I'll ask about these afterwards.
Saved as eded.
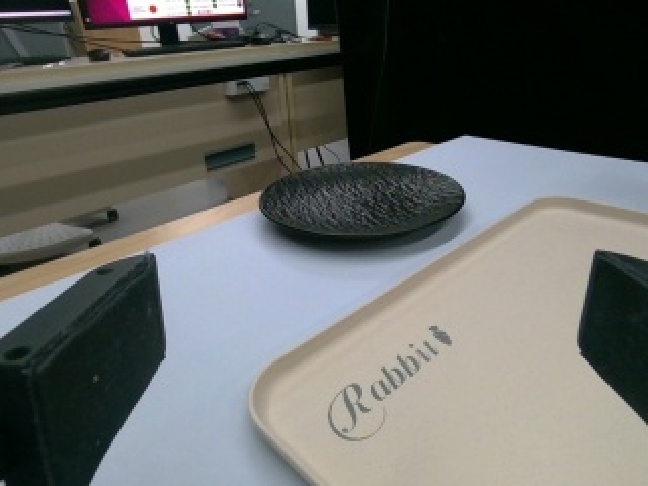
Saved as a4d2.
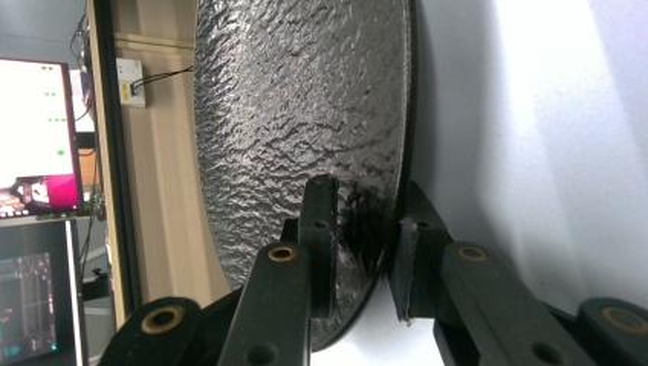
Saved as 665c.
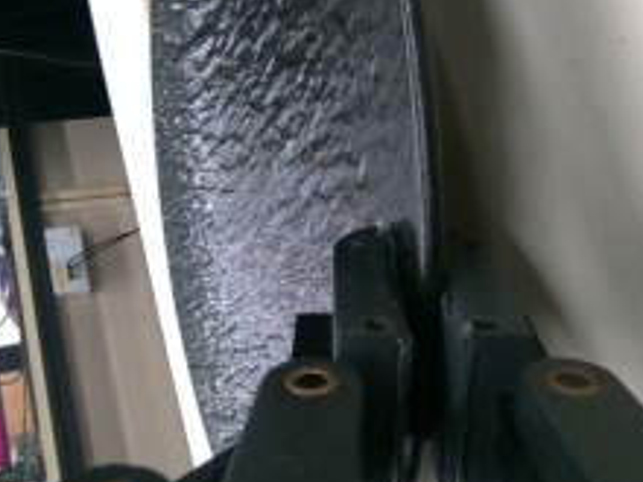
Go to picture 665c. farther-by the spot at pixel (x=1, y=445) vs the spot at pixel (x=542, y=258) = 59.0 in.
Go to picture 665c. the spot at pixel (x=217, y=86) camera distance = 8.5 in.
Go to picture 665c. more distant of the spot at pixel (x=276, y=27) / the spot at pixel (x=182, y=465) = The spot at pixel (x=182, y=465).
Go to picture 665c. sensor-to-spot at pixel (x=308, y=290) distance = 7.0 in.
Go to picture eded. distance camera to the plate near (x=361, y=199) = 18.3 in.
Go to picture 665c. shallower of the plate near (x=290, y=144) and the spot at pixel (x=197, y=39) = The plate near (x=290, y=144).
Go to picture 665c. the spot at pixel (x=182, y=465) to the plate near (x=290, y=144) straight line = 52.1 in.
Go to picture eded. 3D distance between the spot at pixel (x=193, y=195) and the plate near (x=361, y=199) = 72.9 in.
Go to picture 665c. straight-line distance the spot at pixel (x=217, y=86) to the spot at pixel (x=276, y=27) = 1.7 in.
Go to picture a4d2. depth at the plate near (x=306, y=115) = 5.1 in.
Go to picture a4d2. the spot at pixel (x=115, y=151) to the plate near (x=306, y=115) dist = 34.7 in.
